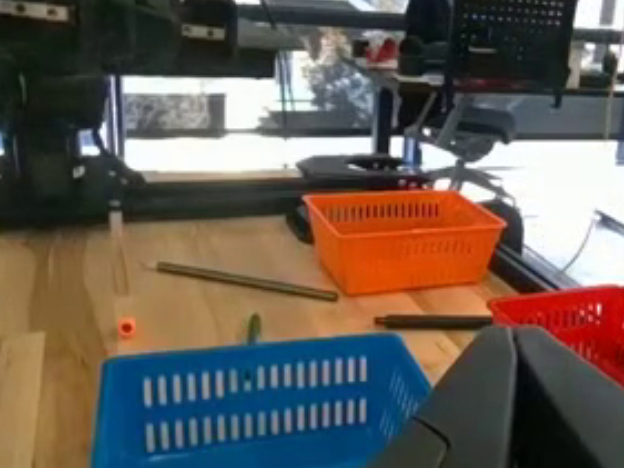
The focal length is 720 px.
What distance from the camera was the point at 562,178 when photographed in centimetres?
353.9

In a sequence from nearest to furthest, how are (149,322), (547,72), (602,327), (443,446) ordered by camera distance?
1. (443,446)
2. (602,327)
3. (149,322)
4. (547,72)

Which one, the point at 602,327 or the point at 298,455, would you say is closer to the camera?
the point at 298,455

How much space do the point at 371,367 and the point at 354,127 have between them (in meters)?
3.472

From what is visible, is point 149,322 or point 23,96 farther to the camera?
point 23,96

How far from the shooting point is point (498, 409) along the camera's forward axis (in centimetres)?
7.4

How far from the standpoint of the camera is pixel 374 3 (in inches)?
146.33

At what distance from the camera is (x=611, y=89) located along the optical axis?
8.809 feet

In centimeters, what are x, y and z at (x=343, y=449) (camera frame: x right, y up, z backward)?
(1.8, -11.6, -39.3)

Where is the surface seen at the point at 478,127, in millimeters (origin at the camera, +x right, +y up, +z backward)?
(808, 516, -3395)

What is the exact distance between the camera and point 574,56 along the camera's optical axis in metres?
2.614

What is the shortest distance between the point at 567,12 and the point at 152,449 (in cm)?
238.3

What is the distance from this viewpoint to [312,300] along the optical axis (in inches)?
22.38

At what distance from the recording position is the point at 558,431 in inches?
2.90

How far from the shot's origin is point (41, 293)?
1.885 ft

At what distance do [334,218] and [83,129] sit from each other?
261 mm

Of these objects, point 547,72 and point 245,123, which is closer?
point 547,72

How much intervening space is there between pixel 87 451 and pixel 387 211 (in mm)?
352

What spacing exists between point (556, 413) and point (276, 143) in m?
3.658

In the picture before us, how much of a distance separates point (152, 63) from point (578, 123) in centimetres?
342.0

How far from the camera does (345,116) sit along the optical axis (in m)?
3.776

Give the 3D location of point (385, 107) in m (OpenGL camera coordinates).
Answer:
(0.296, 0.497, -2.822)

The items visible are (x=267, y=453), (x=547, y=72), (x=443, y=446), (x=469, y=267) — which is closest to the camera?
(x=443, y=446)
